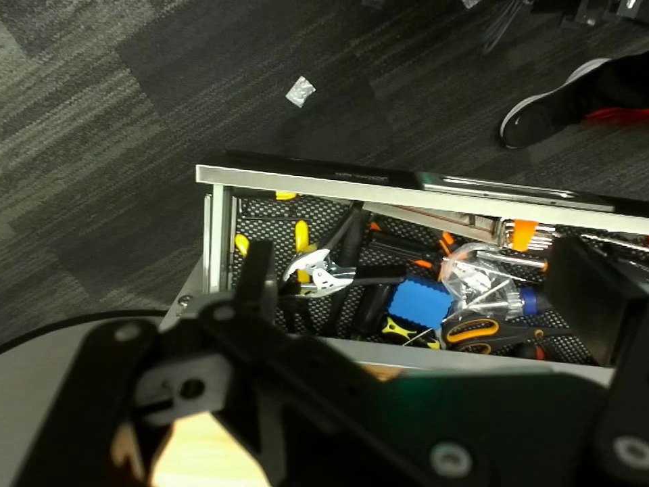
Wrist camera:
The image puts the spot at pixel 631,172 at a depth of 129 cm.
The image puts the spot at pixel 511,350 at a depth of 59 cm.
The image puts the spot at pixel 429,88 at a depth of 123 cm.
The image puts the spot at pixel 163,261 at a depth of 147 cm.
The image puts the spot at pixel 615,172 at a depth of 129 cm.
The image puts the spot at pixel 477,221 at a depth of 53 cm.
Relative to the camera, the spot at pixel 564,151 sits at a depth of 128 cm.
